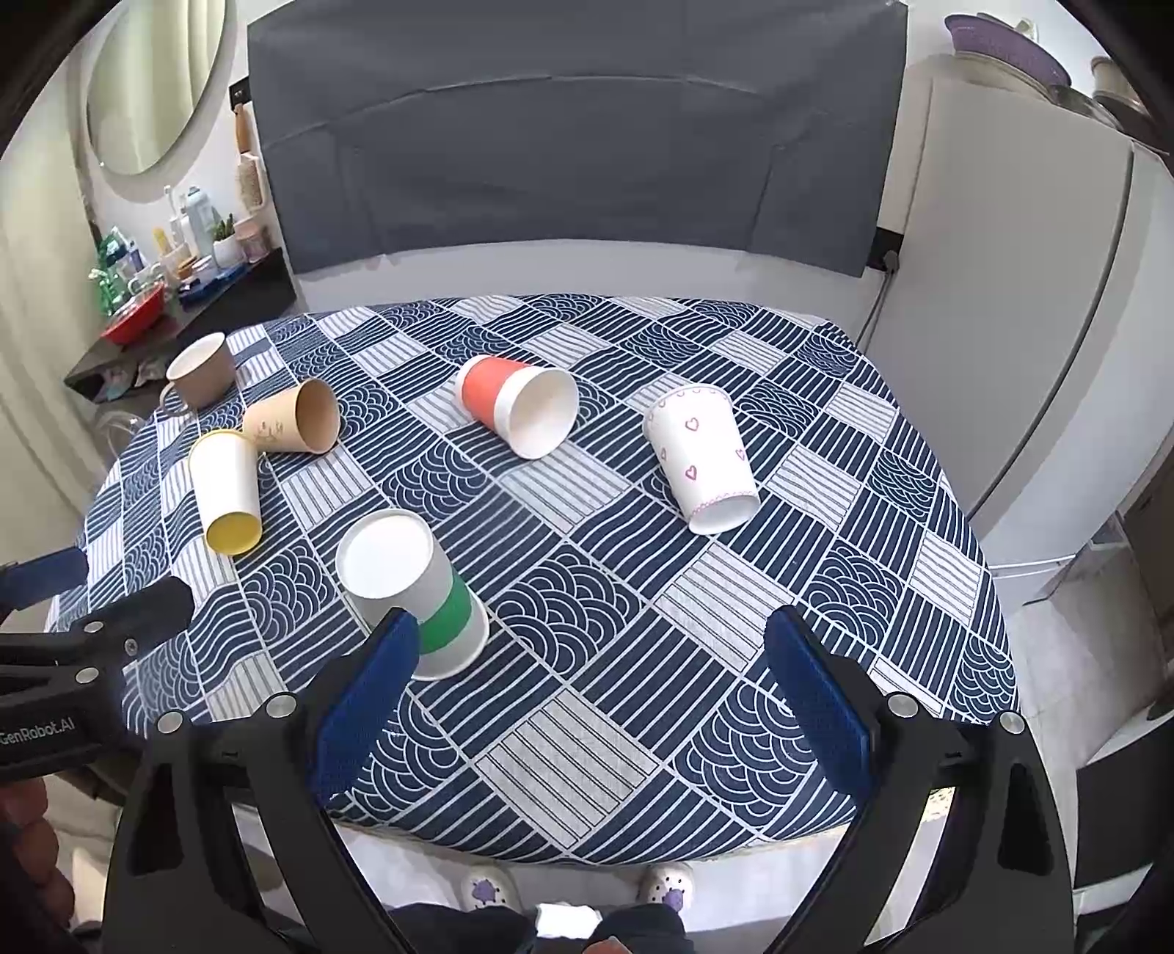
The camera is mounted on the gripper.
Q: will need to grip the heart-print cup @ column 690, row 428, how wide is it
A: Around 59 mm across.
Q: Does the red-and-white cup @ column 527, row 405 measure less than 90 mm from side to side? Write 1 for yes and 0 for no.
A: 1
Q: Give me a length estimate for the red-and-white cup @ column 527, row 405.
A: I'd say 106 mm.
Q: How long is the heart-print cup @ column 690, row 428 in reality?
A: 106 mm or so.
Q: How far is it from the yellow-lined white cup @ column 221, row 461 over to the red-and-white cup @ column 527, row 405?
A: Around 265 mm, point to point.
